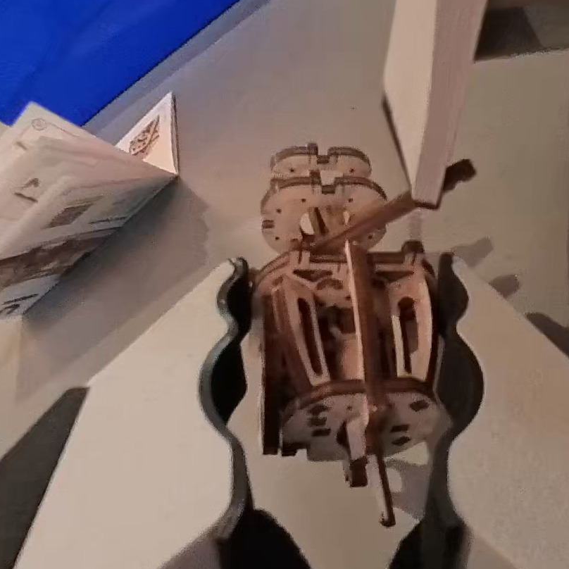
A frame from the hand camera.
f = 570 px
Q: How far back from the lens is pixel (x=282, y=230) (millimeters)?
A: 155 millimeters or so.
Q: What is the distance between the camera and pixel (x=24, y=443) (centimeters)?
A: The depth is 8.5 centimeters.
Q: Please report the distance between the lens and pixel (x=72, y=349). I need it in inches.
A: Approximately 13.5 inches.
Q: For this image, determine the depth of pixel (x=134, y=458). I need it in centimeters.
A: Approximately 8.1 centimeters.
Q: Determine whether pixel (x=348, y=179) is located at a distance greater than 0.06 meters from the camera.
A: yes
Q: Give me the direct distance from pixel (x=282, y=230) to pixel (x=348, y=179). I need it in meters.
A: Estimated: 0.022 meters.
